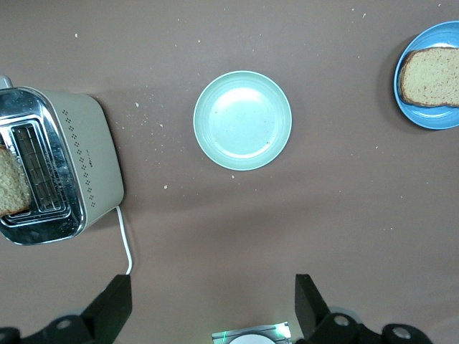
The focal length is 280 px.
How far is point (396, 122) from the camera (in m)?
0.576
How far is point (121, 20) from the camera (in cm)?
54.5
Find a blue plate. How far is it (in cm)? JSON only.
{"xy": [442, 35], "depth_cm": 53.0}
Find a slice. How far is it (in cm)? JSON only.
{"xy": [429, 73], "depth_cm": 53.0}
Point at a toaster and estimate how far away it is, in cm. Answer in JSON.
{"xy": [56, 132], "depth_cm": 41.8}
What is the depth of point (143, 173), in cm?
61.2
